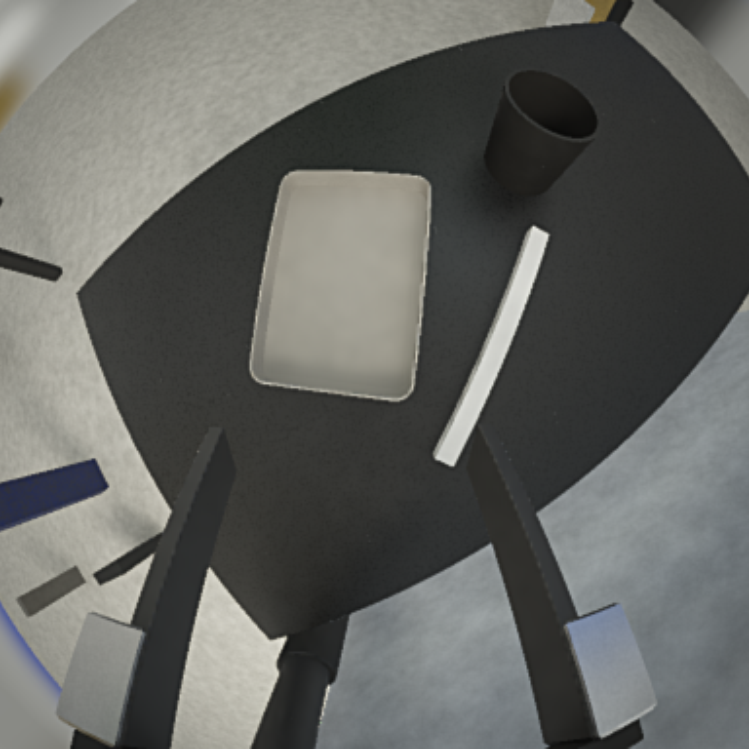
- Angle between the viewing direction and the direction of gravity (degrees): 3
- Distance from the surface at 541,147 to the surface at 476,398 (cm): 27
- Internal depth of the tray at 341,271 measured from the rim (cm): 3
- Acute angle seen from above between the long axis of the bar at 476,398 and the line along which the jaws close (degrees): 64
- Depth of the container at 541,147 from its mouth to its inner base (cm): 12
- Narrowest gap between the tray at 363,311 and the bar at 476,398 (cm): 5
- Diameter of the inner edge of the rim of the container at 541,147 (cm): 10
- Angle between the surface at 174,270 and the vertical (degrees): 90
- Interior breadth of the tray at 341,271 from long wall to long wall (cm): 17
